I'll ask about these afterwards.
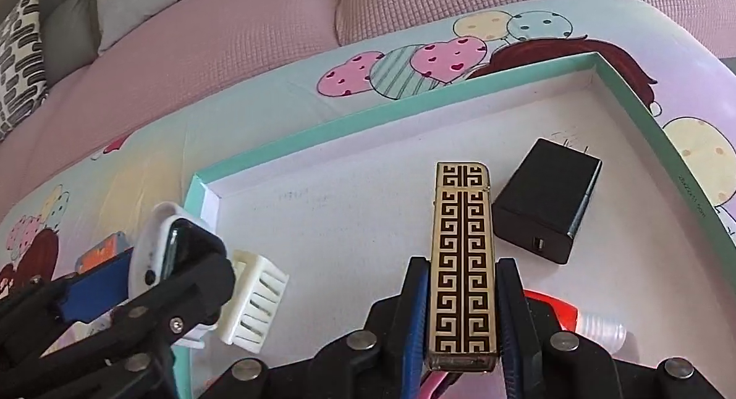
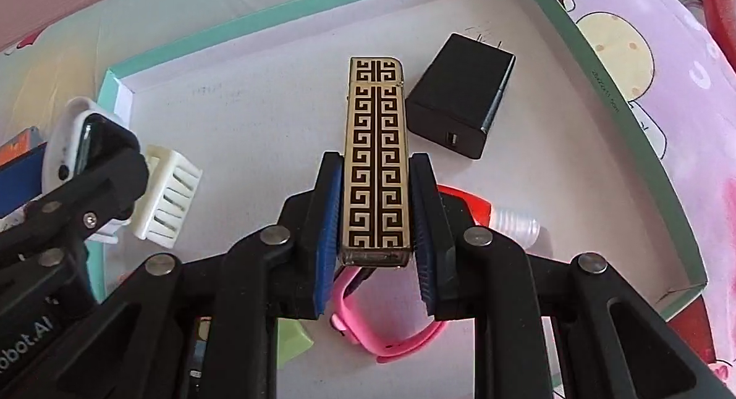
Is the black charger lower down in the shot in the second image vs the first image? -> No
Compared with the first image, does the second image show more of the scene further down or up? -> Down
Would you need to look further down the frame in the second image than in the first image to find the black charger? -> No
